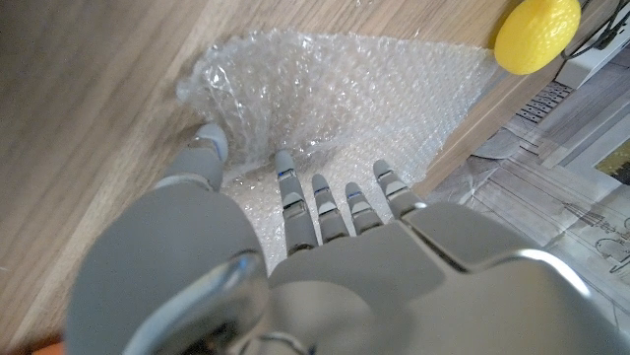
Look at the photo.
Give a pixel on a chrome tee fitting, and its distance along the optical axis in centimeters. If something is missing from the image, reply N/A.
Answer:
N/A
